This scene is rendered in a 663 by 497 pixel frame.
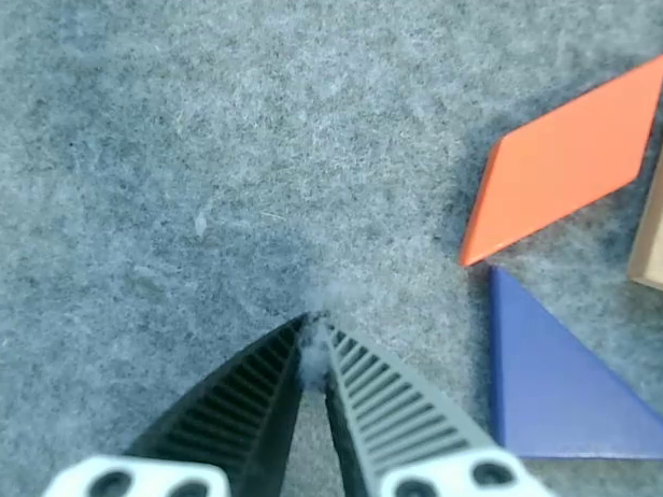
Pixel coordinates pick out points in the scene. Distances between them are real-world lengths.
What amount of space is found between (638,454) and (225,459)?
97 mm

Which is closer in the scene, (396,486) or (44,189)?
(396,486)

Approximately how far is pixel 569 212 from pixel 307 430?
88mm

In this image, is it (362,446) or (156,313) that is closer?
(362,446)

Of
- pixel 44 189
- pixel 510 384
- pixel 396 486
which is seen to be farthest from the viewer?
pixel 44 189

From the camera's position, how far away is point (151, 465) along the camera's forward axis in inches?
2.96

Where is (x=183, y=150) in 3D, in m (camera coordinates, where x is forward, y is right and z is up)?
(0.138, -0.042, 0.028)

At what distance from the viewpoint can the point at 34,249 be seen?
0.139 metres

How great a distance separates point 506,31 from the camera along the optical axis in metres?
0.135

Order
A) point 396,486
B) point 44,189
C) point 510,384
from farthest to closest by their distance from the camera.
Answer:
point 44,189 > point 510,384 > point 396,486

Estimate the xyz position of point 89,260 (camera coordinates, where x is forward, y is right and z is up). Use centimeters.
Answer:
(13.7, -6.8, -0.3)

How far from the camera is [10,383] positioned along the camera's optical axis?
0.136 meters

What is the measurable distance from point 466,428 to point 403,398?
0.044ft

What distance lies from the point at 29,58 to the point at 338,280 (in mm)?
112

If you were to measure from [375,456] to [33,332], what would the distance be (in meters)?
0.107

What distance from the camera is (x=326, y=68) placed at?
138 mm

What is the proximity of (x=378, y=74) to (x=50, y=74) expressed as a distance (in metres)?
0.095

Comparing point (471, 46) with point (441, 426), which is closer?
point (441, 426)

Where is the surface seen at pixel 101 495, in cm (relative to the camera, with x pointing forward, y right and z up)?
(7.2, -3.4, -3.7)

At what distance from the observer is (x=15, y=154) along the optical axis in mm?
141

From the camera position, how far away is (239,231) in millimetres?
135

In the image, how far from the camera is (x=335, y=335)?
11.9cm

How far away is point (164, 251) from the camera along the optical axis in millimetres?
136
